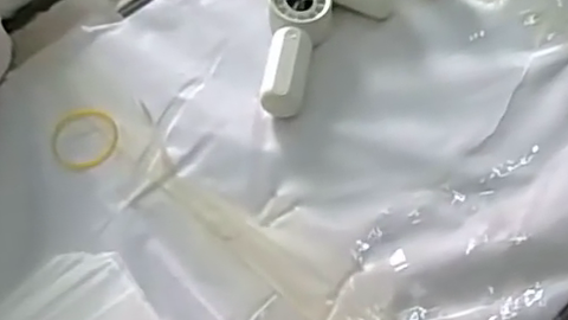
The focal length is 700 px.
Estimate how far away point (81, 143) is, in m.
0.495
